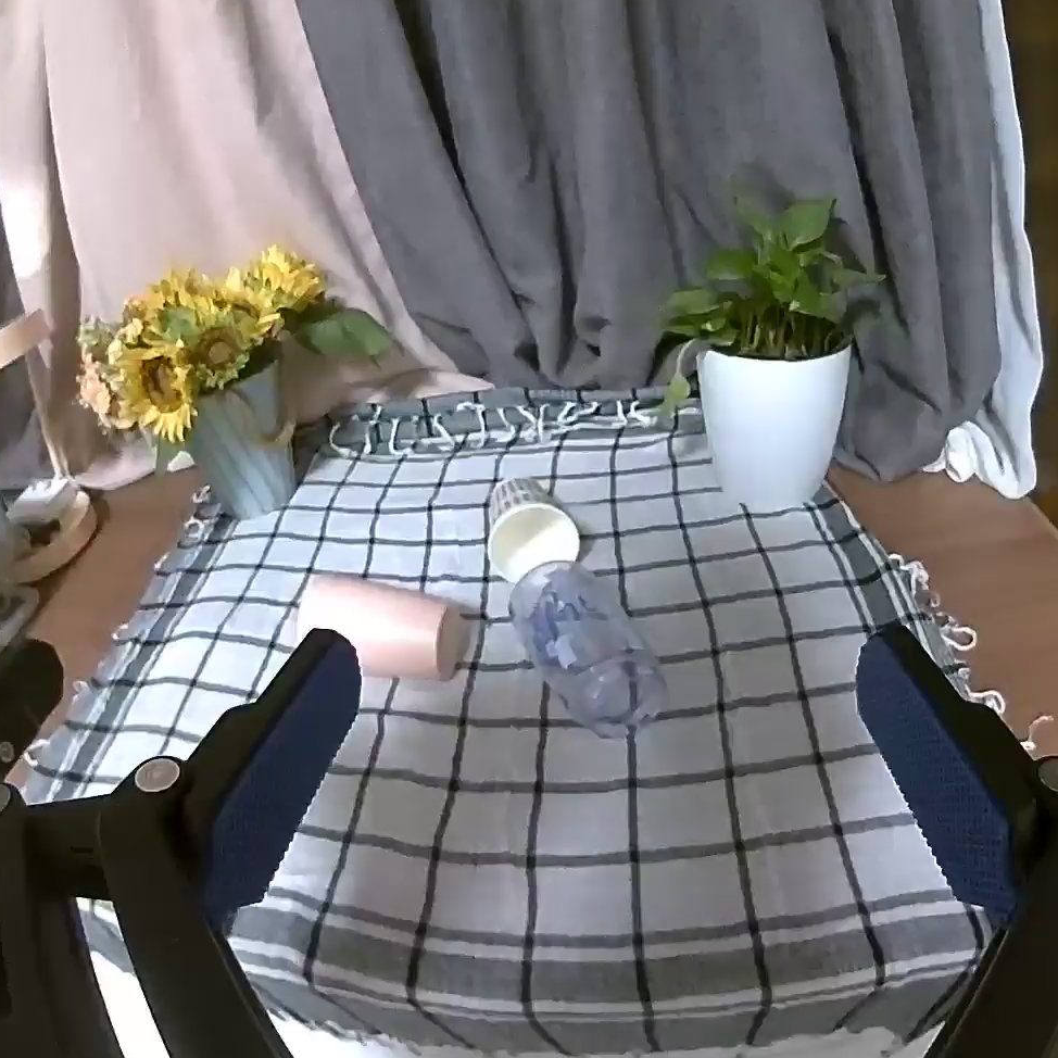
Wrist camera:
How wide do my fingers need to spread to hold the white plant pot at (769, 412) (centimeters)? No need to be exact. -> About 12 centimeters.
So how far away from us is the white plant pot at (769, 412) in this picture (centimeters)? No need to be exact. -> About 55 centimeters.
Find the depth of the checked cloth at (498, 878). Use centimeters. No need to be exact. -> About 32 centimeters.
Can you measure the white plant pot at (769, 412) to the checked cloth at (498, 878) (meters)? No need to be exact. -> About 0.41 meters.
